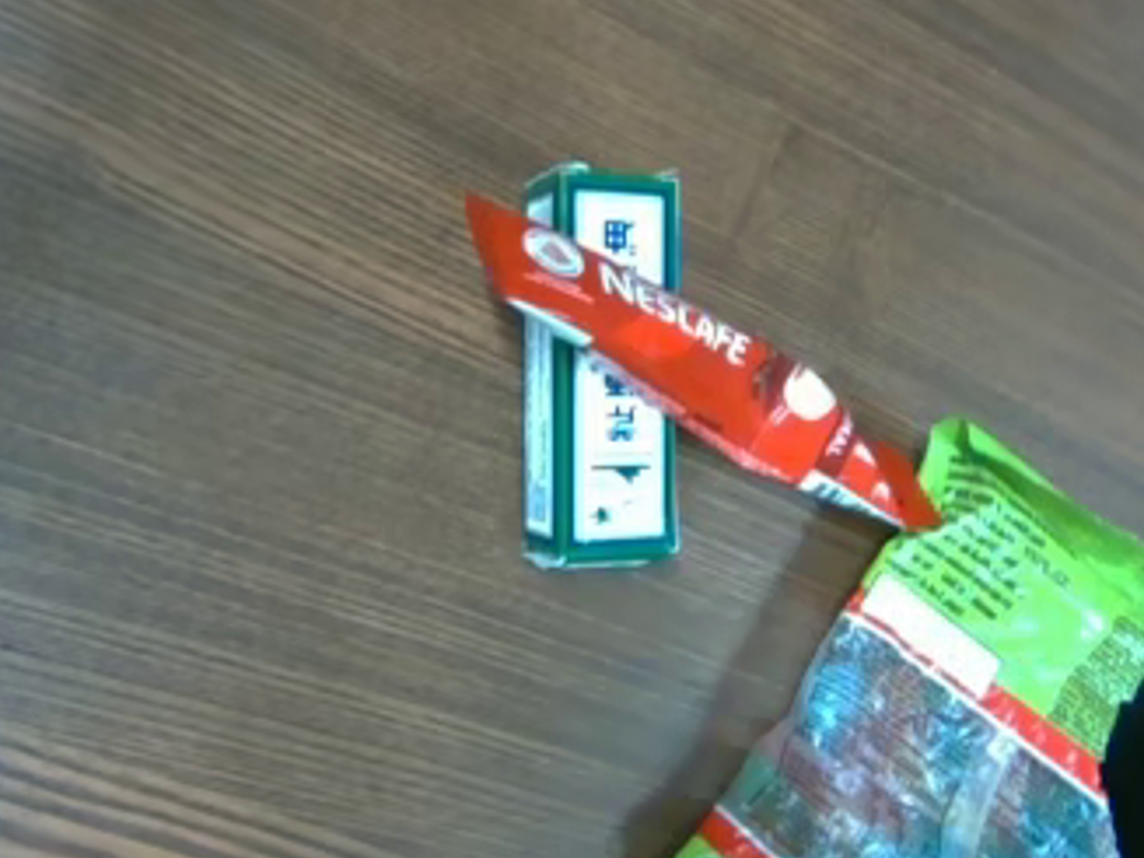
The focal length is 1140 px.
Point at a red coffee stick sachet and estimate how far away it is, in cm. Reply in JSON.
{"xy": [739, 390], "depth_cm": 28.3}
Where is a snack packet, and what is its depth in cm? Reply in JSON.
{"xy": [904, 842], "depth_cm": 30.7}
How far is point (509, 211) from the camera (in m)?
0.274
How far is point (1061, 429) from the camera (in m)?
0.354
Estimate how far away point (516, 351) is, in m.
0.296
